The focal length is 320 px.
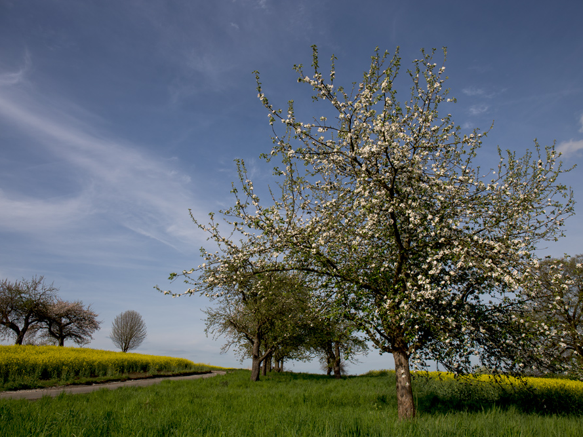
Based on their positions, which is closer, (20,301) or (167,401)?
(167,401)

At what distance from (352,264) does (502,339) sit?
490cm

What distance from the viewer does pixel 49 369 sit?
940 inches

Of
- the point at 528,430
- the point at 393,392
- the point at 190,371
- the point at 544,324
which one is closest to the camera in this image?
the point at 528,430

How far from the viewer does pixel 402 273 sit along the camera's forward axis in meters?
9.54

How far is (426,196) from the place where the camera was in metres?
9.68

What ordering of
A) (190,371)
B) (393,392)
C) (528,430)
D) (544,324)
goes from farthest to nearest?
(190,371)
(393,392)
(544,324)
(528,430)

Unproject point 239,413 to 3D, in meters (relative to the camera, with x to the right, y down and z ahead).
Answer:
(-1.37, 5.16, 8.41)

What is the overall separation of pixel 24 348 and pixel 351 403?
3095 centimetres

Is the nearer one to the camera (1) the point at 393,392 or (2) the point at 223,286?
(2) the point at 223,286

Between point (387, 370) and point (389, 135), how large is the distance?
44.6 m

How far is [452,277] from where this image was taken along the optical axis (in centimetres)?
966

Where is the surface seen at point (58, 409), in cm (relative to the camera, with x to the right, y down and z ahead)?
(-607, 496, 819)

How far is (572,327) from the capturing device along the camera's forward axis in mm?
9897

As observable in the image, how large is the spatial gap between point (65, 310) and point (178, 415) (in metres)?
45.4

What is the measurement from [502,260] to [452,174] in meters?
2.89

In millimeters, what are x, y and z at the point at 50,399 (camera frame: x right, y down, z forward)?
(-7217, 5431, 9408)

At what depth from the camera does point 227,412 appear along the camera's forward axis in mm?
8368

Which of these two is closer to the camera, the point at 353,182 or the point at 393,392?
the point at 353,182

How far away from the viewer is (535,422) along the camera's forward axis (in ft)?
24.5

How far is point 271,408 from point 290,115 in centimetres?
864

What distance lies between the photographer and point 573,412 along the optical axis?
38.0ft

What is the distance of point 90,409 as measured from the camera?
8.02 meters
